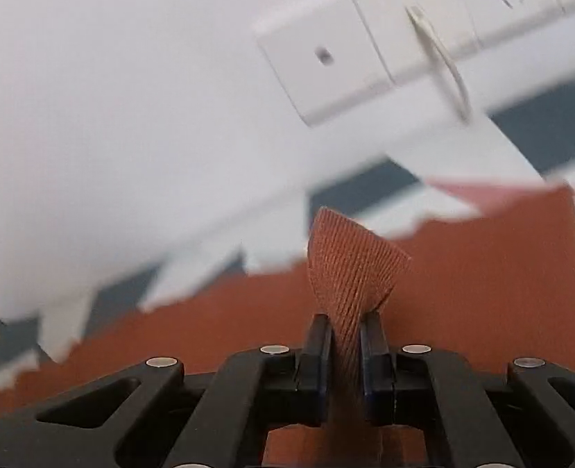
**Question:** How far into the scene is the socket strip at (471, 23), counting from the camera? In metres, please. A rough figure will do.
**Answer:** about 0.40 metres

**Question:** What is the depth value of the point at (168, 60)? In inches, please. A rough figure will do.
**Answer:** about 17 inches

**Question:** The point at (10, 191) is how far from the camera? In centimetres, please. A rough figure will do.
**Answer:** about 51 centimetres

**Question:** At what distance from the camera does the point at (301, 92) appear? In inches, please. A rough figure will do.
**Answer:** about 17 inches

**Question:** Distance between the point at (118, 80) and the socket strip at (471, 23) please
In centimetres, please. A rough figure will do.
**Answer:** about 31 centimetres

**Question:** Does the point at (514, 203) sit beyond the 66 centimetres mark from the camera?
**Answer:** no

